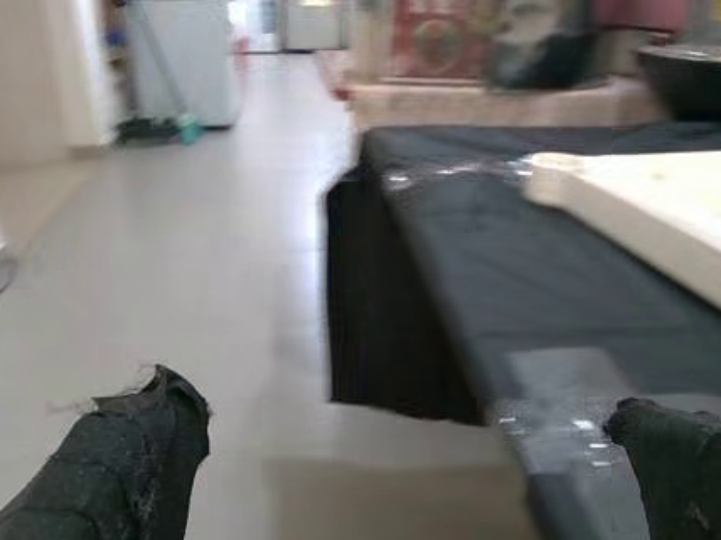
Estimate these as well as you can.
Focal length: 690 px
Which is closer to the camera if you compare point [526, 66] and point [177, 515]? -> point [177, 515]
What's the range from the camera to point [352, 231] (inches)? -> around 37.0 inches
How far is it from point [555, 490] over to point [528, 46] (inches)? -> around 41.6 inches
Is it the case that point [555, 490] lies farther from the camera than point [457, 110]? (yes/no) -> no
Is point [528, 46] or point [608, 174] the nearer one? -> point [608, 174]
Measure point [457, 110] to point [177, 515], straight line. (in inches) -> around 46.9 inches
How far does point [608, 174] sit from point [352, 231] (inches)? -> around 17.0 inches
